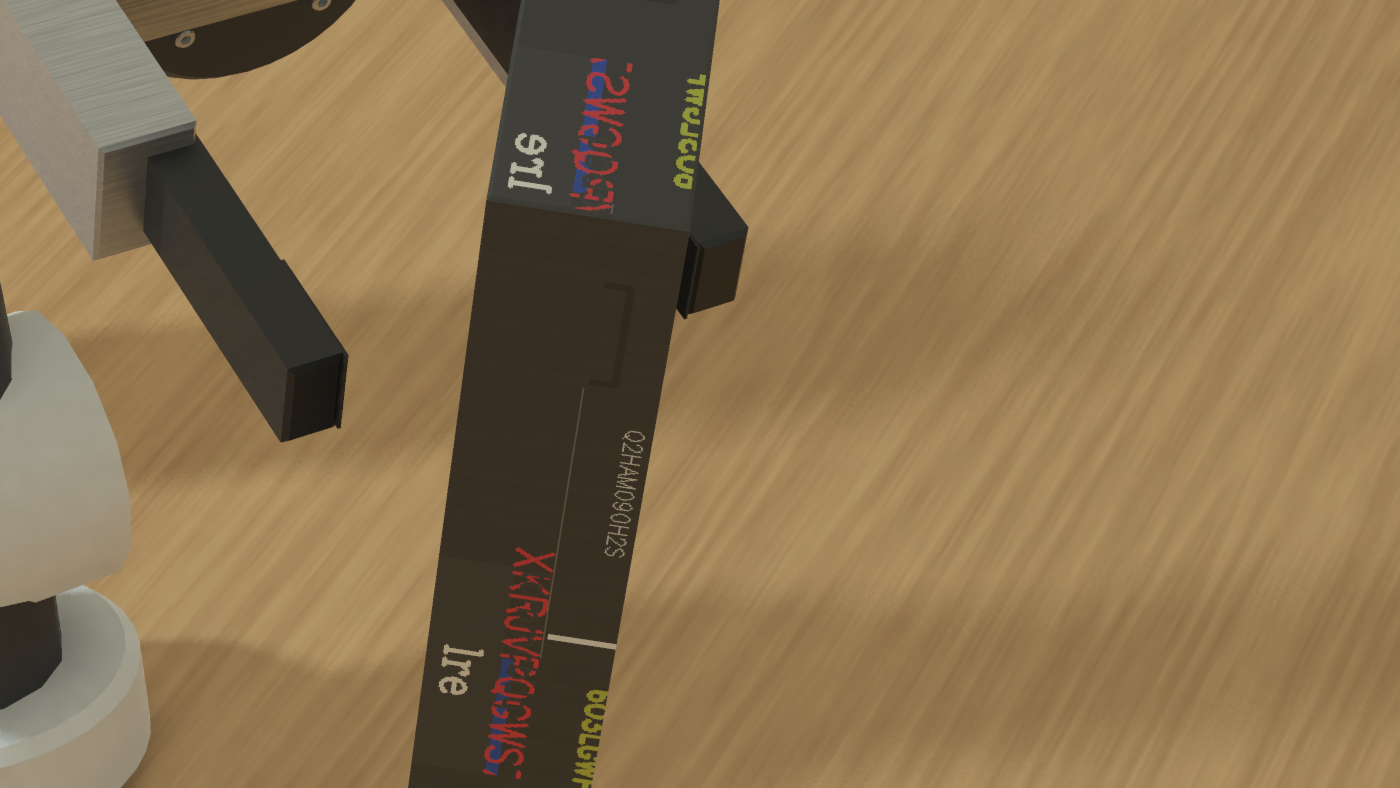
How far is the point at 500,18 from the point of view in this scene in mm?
1046

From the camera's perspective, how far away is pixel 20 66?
39.71 inches

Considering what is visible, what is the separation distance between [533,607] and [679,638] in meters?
0.503

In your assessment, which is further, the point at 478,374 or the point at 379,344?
the point at 379,344

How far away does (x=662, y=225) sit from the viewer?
87.4 centimetres

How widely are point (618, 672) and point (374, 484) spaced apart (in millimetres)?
140

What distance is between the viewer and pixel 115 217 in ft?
3.267

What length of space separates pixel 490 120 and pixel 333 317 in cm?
14.8

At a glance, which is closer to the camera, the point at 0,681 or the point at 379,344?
the point at 0,681

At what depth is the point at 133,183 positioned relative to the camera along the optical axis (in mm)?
991

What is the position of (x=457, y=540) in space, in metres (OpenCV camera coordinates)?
(-0.048, 0.029, 0.940)

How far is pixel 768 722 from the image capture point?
1413mm

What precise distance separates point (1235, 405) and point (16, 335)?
16.49 inches

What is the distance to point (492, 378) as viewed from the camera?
0.906 meters

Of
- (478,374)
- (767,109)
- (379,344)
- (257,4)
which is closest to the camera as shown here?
(478,374)

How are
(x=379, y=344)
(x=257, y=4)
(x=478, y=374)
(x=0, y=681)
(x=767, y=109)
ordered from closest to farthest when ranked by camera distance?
(x=478, y=374), (x=257, y=4), (x=0, y=681), (x=379, y=344), (x=767, y=109)

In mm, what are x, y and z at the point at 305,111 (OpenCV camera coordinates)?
(-147, -105, 1764)

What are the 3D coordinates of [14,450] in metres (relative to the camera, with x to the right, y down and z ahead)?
(-0.194, 0.016, 1.341)

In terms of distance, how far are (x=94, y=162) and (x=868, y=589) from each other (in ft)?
1.738

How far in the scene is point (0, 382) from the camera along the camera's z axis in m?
1.344

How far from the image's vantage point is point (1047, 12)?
70.95 inches

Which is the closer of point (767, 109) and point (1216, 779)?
point (1216, 779)

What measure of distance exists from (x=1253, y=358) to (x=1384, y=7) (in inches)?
10.38
